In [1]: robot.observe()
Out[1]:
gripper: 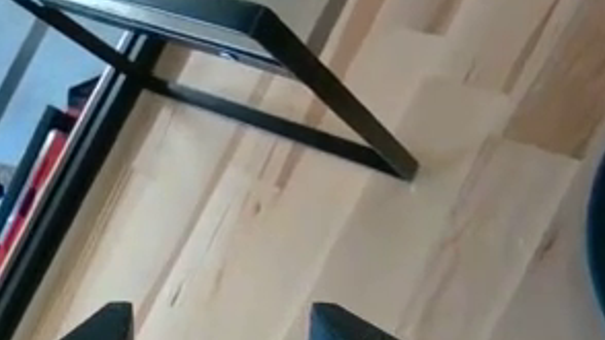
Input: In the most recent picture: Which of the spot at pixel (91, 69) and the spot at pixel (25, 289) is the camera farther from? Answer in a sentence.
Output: The spot at pixel (91, 69) is the farther one.
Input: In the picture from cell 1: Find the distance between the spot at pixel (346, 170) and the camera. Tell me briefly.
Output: 39 centimetres or so.
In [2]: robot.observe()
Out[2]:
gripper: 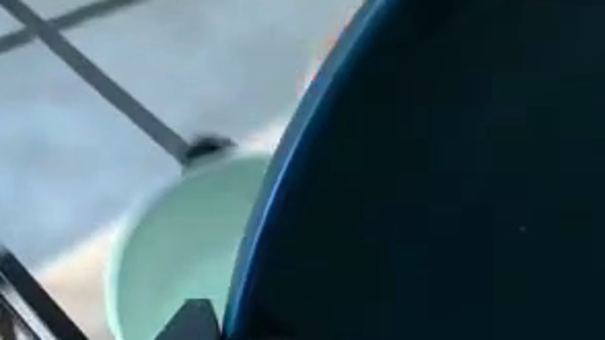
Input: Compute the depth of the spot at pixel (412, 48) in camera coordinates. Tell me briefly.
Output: Close to 12 centimetres.
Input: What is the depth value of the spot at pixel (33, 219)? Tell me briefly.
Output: About 159 centimetres.
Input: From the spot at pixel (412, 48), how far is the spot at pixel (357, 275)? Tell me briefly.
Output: Roughly 4 centimetres in a straight line.
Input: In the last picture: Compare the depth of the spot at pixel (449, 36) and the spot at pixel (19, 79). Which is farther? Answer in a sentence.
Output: The spot at pixel (19, 79) is further.
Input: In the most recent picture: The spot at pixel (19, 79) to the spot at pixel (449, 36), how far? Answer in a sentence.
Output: My estimate is 204 centimetres.
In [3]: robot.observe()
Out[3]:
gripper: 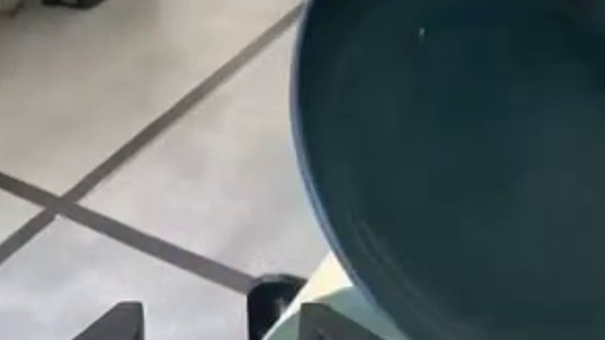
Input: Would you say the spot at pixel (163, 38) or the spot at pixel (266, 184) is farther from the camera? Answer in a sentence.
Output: The spot at pixel (163, 38) lies farther out.
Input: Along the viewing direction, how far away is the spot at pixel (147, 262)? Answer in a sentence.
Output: It's 200 centimetres away.
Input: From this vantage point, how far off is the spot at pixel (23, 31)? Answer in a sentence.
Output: It's about 344 centimetres away.
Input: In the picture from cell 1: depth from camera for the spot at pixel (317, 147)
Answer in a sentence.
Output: It's about 40 centimetres away.
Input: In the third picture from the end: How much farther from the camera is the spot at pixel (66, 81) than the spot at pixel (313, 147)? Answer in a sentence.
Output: It's 141 centimetres deeper.
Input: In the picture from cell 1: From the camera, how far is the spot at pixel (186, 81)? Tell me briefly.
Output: Roughly 46 centimetres from the viewpoint.
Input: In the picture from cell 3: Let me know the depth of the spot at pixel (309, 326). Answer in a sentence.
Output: It's about 10 centimetres away.
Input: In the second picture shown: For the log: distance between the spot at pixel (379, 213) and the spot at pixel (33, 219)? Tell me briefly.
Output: approx 163 centimetres
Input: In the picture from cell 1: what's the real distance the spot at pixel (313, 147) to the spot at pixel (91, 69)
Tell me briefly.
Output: approx 153 centimetres
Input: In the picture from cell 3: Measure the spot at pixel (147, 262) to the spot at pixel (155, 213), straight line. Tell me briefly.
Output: Looks like 24 centimetres.
